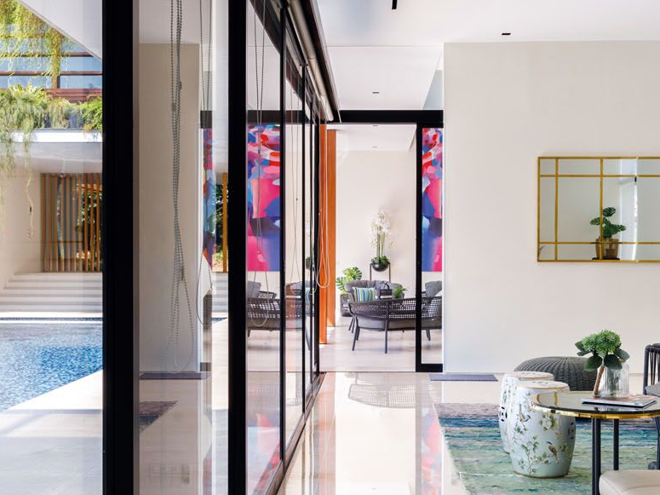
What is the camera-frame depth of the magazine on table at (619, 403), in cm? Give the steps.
Edges: (582, 404), (656, 402)
True size across the view ≈ 30.5 cm
Apparent size = √((656 - 582)² + (404 - 402)²) = 74 px
Focal length ≈ 900 px
Depth = focal length · true size / apparent size = 900 · 30.5 / 74 = 370.9 cm
